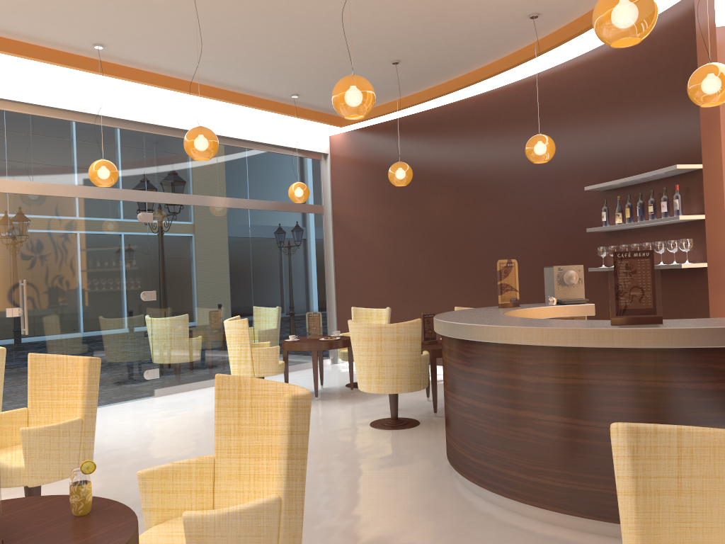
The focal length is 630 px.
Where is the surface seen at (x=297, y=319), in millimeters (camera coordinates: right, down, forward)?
(-1032, 753, 9895)

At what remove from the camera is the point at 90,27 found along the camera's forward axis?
245 inches

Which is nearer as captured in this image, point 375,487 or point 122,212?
point 375,487

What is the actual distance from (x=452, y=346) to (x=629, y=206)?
10.4 ft

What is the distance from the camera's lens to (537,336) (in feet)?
11.2

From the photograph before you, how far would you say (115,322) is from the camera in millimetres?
7672

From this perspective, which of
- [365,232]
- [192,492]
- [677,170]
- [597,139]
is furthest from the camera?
[365,232]

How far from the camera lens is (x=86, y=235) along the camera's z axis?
745 cm

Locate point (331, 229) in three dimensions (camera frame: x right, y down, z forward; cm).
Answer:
(-51, -70, 1044)

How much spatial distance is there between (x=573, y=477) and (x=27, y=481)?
2.95 m

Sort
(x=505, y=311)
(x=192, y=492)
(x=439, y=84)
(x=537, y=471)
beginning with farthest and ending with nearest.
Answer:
(x=439, y=84) > (x=505, y=311) > (x=537, y=471) > (x=192, y=492)

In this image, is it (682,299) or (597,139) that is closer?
(682,299)

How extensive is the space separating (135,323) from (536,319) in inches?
220

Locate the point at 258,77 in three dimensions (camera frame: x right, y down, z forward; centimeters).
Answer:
(-131, -246, 795)

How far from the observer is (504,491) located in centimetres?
368

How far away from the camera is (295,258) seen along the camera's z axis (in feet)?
32.5

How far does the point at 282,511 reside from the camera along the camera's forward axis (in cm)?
216

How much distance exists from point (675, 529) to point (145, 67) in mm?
7399

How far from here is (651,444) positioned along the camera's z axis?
1568 mm

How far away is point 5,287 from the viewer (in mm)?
6765

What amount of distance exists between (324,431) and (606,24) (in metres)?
4.17

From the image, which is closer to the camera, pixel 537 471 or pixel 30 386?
pixel 537 471

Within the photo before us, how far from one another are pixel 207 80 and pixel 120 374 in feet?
12.6
